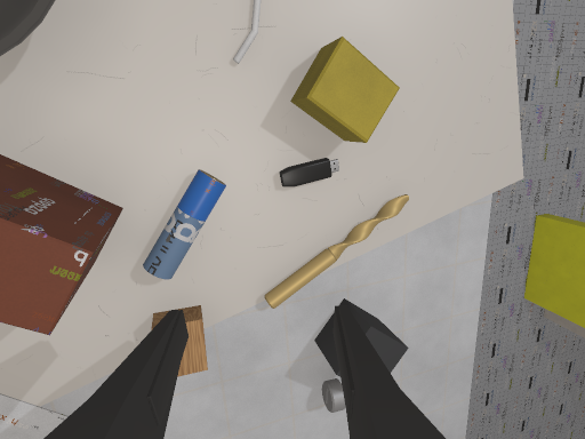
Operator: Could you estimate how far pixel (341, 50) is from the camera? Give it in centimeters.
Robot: 17.7
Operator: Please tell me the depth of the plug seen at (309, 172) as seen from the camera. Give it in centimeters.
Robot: 21.4
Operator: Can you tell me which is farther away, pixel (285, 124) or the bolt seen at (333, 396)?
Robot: bolt seen at (333, 396)
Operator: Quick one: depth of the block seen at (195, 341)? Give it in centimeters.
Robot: 20.8
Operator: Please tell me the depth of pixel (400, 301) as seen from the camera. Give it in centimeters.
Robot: 27.8
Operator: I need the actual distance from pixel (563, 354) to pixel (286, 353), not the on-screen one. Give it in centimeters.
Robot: 202.0
